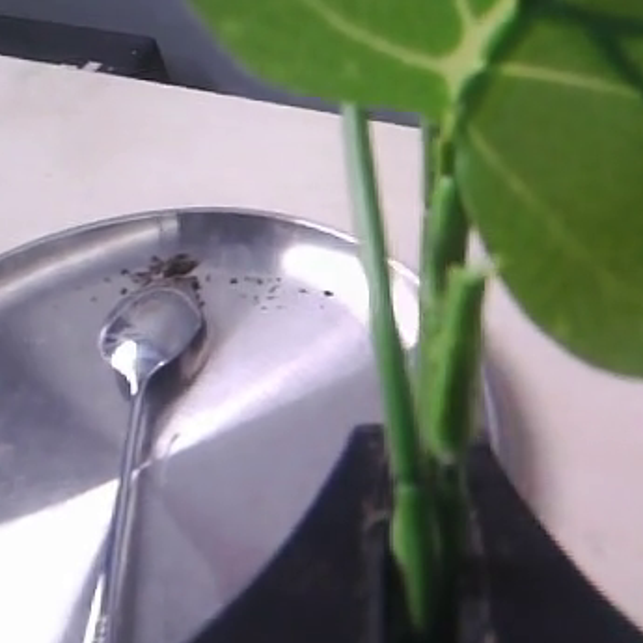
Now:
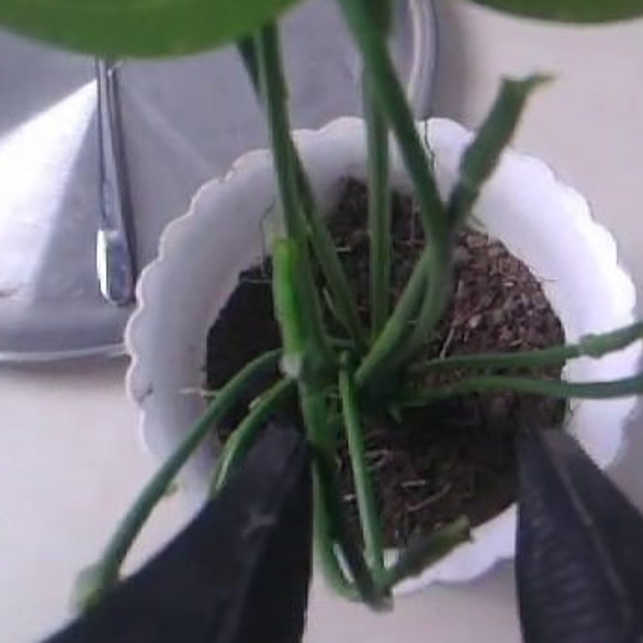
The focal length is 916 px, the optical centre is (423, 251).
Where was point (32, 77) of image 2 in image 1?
[55, 467]
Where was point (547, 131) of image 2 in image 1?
[632, 591]
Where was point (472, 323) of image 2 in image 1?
out of view
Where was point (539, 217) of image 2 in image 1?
out of view
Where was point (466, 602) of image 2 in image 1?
out of view
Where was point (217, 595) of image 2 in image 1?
on the gripper
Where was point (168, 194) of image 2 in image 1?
[170, 635]
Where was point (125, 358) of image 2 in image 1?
out of view
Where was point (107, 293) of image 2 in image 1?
out of view
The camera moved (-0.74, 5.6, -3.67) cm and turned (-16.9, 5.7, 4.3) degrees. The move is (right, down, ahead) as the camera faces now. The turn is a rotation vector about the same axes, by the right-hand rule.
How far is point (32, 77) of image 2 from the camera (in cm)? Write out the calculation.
In image 1: (55, 467)
Lens distortion: small
Without the rotation = (55, 467) rotated by (16.9, -5.7, -4.3) degrees = (-35, 227)
Parallax in y = 227 − 77 = 150 px
Pixels from centre = 227 − 251 = -24 px
Depth = (focal length × move down − pixels from centre × move ahead) ÷ parallax = (916 × 5.6 − (-24) × (-3.67)) ÷ 150 = (5129.6 − 88.08) ÷ 150 = 5041.52 ÷ 150 = 33.6 cm
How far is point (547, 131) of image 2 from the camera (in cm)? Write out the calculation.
In image 1: (632, 591)
Lens distortion: small
Without the rotation = (632, 591) rotated by (16.9, -5.7, -4.3) degrees = (541, 291)
Parallax in y = 291 − 131 = 160 px
Pixels from centre = 291 − 251 = 40 px
Depth = (focal length × move down − pixels from centre × move ahead) ÷ parallax = (916 × 5.6 − 40 × (-3.67)) ÷ 160 = (5129.6 − (-146.8)) ÷ 160 = 5276.4 ÷ 160 = 33.0 cm
